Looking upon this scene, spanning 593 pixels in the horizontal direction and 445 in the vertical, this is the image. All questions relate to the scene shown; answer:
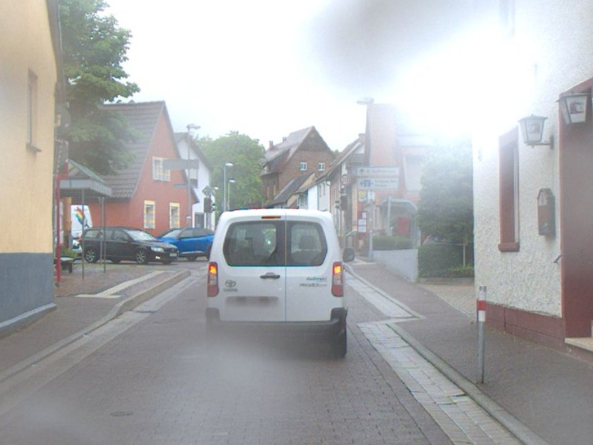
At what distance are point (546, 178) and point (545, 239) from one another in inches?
28.0

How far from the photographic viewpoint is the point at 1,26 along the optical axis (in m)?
15.6

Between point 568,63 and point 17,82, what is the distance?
816cm

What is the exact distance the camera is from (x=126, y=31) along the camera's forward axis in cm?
3684

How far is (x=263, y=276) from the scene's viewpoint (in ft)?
44.4

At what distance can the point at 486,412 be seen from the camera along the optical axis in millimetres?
9824

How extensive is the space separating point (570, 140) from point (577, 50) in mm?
997

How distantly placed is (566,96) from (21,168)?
27.7ft

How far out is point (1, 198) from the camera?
51.5 feet

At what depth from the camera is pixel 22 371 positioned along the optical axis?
12875 mm

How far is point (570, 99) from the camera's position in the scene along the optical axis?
11293mm

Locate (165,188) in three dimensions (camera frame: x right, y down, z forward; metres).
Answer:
(-7.22, -1.74, 61.98)

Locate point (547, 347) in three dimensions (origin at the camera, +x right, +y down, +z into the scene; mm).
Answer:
(3033, 1439, 13614)

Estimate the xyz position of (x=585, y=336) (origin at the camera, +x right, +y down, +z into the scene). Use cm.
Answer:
(331, 124, 1292)

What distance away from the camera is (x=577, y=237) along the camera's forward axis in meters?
13.0

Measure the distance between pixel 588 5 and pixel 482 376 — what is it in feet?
13.1

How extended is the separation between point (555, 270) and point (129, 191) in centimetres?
4618

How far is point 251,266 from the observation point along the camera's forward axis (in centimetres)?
1348
